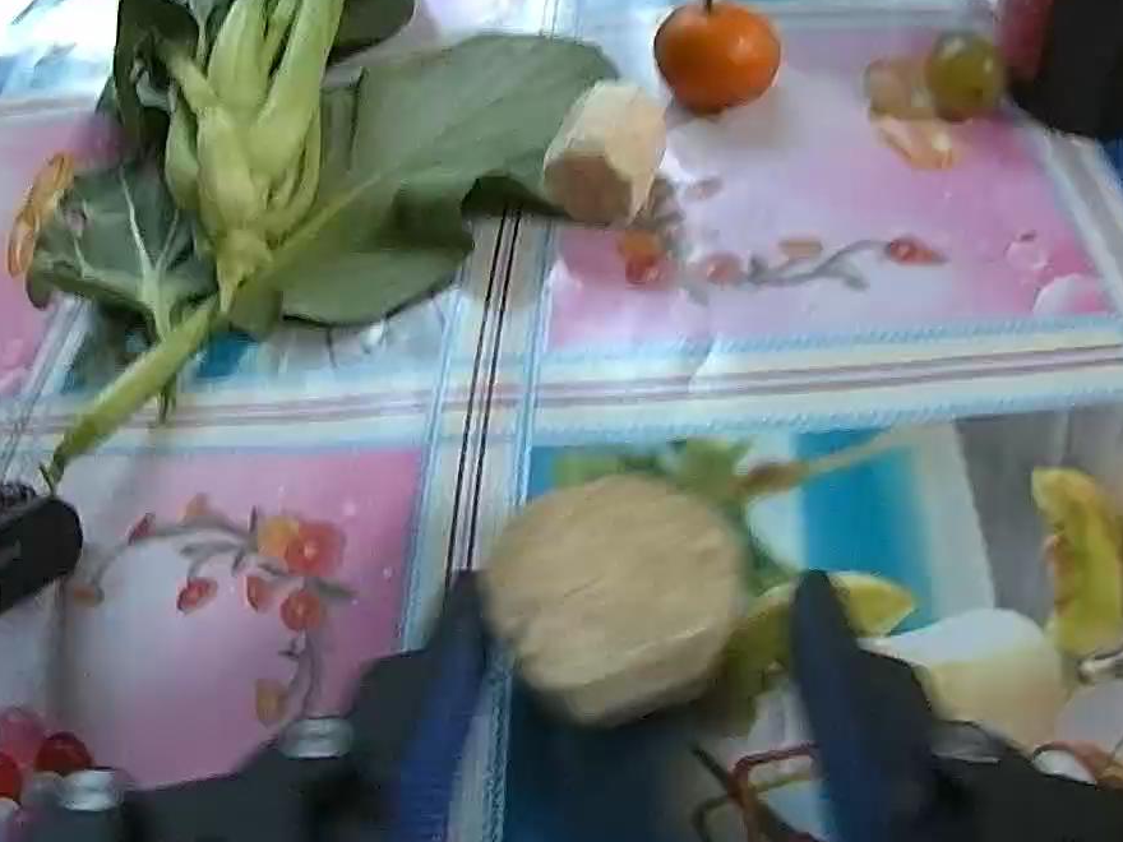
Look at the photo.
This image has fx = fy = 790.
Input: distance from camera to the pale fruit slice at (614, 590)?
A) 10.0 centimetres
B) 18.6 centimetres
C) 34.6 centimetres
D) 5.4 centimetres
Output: A)
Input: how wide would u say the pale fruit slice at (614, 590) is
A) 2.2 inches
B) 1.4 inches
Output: B)
